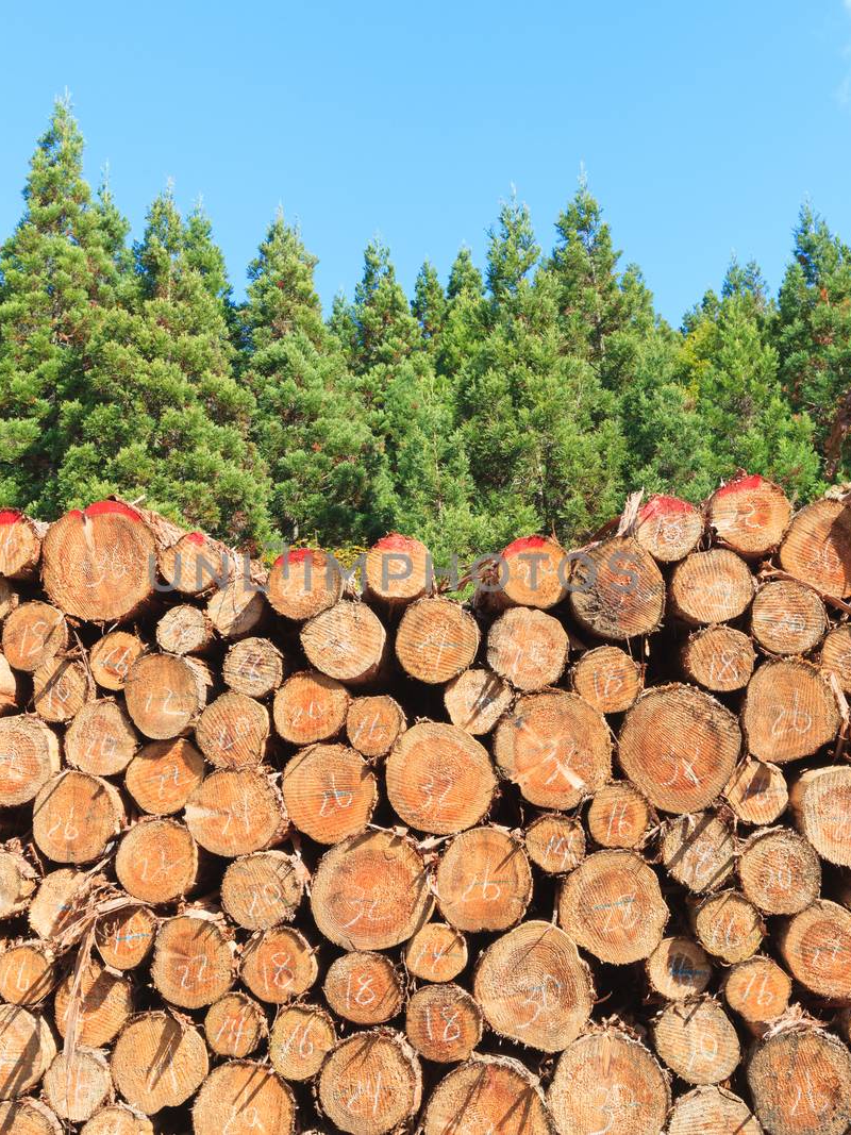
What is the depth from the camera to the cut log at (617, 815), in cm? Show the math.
Edges: (586, 815), (654, 815)
Real span across the view ≈ 23.6 cm
Span in the image = 654 − 586 = 68 px
Focal length ≈ 1090 px
Depth = focal length × real span / span in the image = 1090 × 23.6 / 68 = 378.3 cm
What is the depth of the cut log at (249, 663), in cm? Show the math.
Edges: (222, 667), (283, 667)
Real span across the view ≈ 22.7 cm
Span in the image = 283 − 222 = 61 px
Depth = focal length × real span / span in the image = 1090 × 22.7 / 61 = 405.6 cm
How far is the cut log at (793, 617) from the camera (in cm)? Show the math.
Edges: (750, 617), (827, 617)
Real span across the view ≈ 27.5 cm
Span in the image = 827 − 750 = 77 px
Depth = focal length × real span / span in the image = 1090 × 27.5 / 77 = 389.3 cm
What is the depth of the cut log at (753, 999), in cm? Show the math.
Edges: (732, 965), (782, 1015)
Real span across the view ≈ 23.9 cm
Span in the image = √((782 − 732)² + (1015 − 965)²) = 71 px
Depth = focal length × real span / span in the image = 1090 × 23.9 / 71 = 366.9 cm
